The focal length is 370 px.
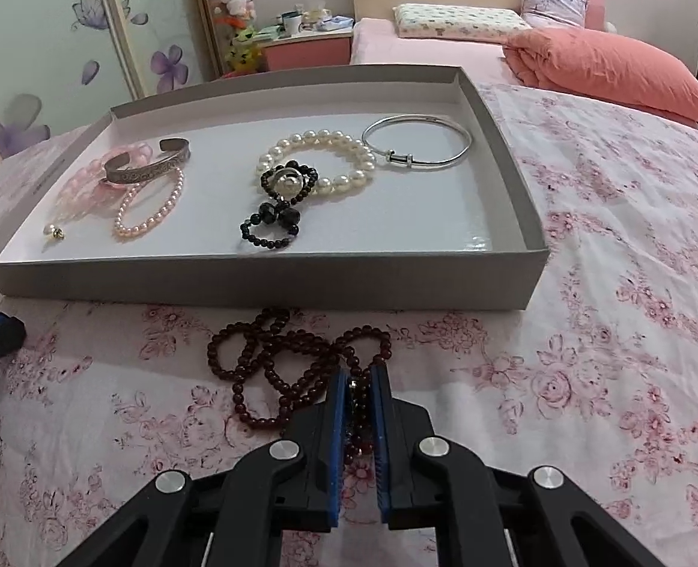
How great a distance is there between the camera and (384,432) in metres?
0.080

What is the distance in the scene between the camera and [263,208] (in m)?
0.177

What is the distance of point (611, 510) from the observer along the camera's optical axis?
0.084 meters

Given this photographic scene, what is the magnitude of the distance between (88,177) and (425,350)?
0.295m

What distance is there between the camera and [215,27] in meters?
1.644

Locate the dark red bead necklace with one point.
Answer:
[293, 369]

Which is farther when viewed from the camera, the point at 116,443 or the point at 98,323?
the point at 98,323

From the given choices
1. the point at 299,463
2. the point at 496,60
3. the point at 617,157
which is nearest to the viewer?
the point at 299,463

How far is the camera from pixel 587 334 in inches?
5.11

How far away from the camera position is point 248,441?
11.7 centimetres

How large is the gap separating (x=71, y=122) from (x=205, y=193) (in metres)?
1.244

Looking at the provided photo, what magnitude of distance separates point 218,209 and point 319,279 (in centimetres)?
10.1

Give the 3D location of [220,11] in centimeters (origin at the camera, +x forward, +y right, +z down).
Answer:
(153.1, -71.4, -147.9)

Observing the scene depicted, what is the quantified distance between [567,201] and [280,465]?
20.0 cm

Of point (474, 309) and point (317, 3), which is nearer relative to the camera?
point (474, 309)

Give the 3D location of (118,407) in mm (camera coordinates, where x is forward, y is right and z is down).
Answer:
(126, -96, 51)

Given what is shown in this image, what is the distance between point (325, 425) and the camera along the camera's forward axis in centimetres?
8.4

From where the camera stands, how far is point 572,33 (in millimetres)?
823
